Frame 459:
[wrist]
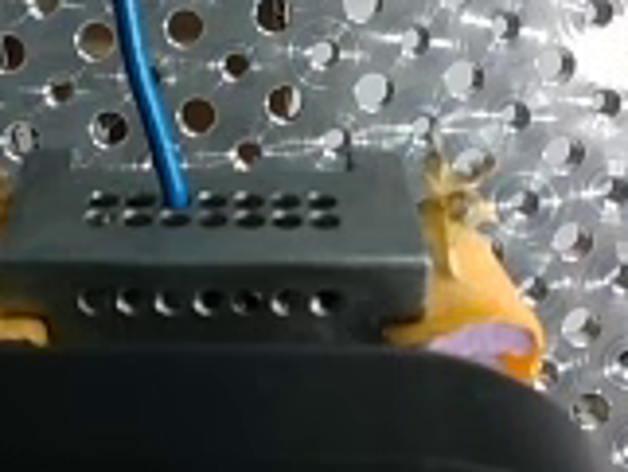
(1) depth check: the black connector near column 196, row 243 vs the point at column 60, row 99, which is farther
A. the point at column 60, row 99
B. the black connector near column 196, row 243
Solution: A
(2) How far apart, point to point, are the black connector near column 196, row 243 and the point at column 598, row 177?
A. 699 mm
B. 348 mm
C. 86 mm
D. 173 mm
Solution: D
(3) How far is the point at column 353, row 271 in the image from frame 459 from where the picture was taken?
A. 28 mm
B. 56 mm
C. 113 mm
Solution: C
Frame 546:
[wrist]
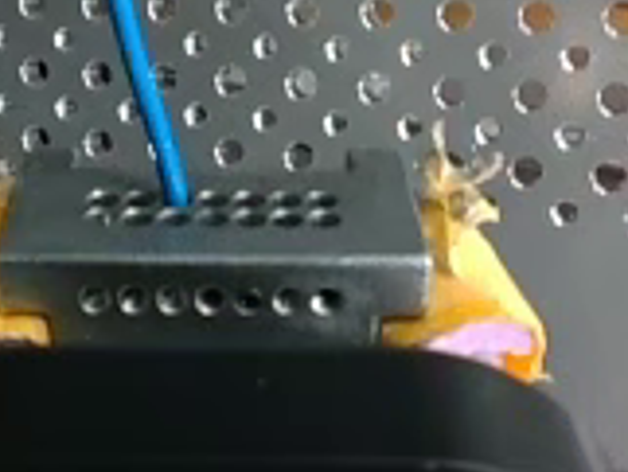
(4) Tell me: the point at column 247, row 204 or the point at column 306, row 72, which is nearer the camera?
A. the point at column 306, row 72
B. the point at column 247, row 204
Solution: B
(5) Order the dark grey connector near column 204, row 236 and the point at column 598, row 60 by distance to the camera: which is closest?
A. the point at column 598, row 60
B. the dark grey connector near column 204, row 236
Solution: B
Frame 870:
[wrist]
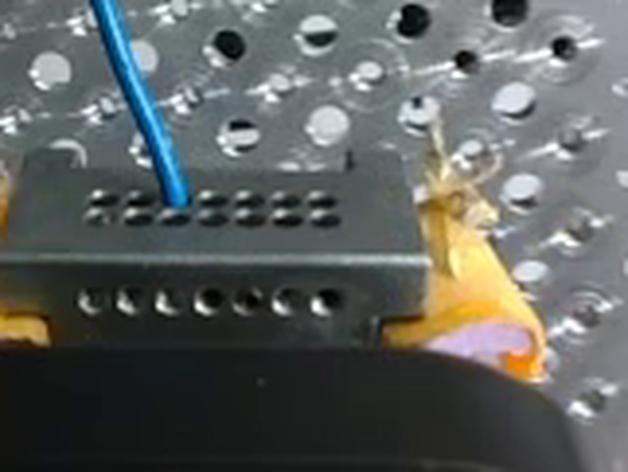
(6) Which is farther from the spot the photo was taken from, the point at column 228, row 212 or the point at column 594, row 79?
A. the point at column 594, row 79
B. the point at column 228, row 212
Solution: A
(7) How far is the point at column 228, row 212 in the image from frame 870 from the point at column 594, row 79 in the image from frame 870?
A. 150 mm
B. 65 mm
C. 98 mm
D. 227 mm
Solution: A
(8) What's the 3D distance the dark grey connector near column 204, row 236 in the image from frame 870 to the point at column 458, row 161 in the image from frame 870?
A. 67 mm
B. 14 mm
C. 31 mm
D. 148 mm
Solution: D
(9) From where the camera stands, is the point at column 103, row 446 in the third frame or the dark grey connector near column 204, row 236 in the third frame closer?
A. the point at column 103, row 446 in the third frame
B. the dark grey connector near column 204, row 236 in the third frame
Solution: A
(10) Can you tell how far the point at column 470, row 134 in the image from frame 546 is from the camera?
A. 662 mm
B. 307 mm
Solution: B
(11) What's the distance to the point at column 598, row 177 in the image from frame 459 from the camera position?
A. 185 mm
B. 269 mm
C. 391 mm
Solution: B
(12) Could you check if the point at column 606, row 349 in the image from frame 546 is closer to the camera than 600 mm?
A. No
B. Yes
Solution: B
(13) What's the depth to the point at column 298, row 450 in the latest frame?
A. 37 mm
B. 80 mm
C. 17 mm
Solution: B
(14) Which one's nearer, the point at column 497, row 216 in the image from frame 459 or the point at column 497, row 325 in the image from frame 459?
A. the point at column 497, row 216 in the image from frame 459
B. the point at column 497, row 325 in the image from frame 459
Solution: B
